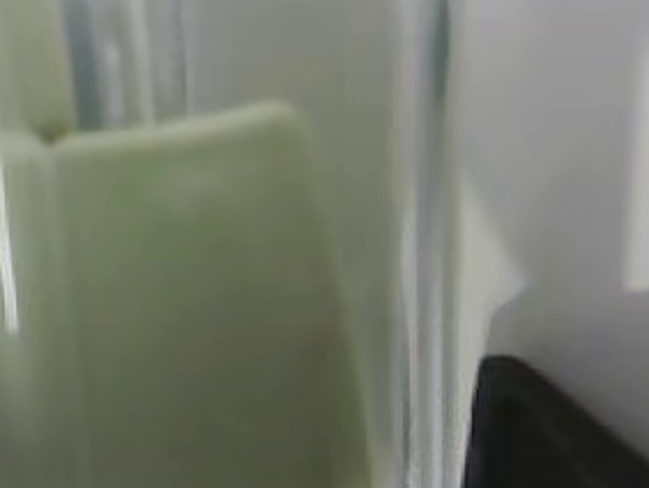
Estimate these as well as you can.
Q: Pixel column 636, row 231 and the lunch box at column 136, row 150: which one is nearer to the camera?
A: the lunch box at column 136, row 150
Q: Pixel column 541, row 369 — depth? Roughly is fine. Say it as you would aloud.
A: thirteen centimetres
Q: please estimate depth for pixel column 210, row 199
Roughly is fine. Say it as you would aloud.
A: eight centimetres
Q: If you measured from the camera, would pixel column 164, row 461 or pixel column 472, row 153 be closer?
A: pixel column 164, row 461
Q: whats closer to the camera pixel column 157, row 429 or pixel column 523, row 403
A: pixel column 157, row 429
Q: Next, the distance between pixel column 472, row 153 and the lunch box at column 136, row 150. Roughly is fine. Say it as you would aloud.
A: five centimetres
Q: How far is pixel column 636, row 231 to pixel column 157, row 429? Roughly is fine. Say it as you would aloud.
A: five centimetres
